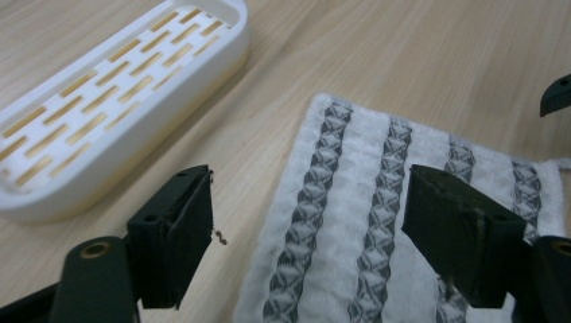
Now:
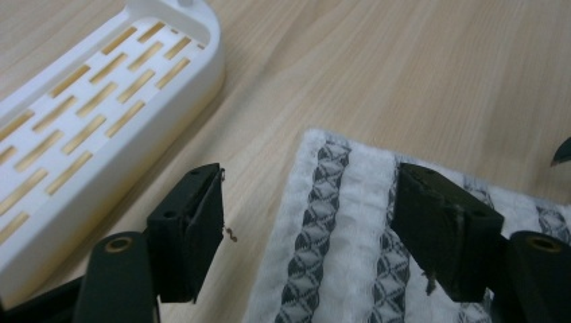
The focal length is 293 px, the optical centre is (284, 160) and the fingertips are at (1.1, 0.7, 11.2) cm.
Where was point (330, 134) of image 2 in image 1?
[335, 98]
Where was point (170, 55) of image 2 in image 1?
[205, 33]
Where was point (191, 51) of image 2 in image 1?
[222, 31]
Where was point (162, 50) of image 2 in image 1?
[199, 29]
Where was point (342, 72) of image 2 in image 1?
[348, 53]
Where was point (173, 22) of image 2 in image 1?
[207, 8]
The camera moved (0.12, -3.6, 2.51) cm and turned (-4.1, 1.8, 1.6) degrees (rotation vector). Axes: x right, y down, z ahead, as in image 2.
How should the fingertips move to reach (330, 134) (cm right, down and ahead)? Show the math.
Match in image 1: (335, 98)
Lens distortion: small
Corrected for the turn = (335, 98) rotated by (4.1, -1.8, -1.6) degrees = (324, 75)
Parallax in y = 75 - 134 = -59 px
Pixels from centre = 75 - 160 = -85 px
Depth = (focal length · move down - pixels from centre · move ahead) / parallax = (293 · (-3.6) - (-85) · 2.51) / (-59) = (-1054.8 - (-213.35)) / (-59) = -841.45 / (-59) = 14.3 cm
Right of the camera = (x - centre x) · depth / focal length = (330 - 284) · 14.3 / 293 = 2.2 cm
Down from the camera = (y - centre y) · depth / focal length = (134 - 160) · 14.3 / 293 = -1.3 cm
Offset = (right, down, depth) - fingertips = (2.2, -1.3, 14.3) - (1.1, 0.7, 11.2) = (1.1, -2.0, 3.1) cm
Would the fingertips close on that exact spot? no
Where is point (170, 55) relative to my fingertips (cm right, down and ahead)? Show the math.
Match in image 1: (205, 33)
Lens distortion: small
Corrected for the turn = (205, 33) rotated by (4.1, -1.8, -1.6) degrees = (188, 8)
Parallax in y = 8 - 55 = -47 px
Pixels from centre = 8 - 160 = -152 px
Depth = (focal length · move down - pixels from centre · move ahead) / parallax = (293 · (-3.6) - (-152) · 2.51) / (-47) = (-1054.8 - (-381.52)) / (-47) = -673.28 / (-47) = 14.3 cm
Right of the camera = (x - centre x) · depth / focal length = (170 - 284) · 14.3 / 293 = -5.6 cm
Down from the camera = (y - centre y) · depth / focal length = (55 - 160) · 14.3 / 293 = -5.1 cm
Offset = (right, down, depth) - fingertips = (-5.6, -5.1, 14.3) - (1.1, 0.7, 11.2) = (-6.7, -5.8, 3.1) cm
Would the fingertips close on that exact spot? no
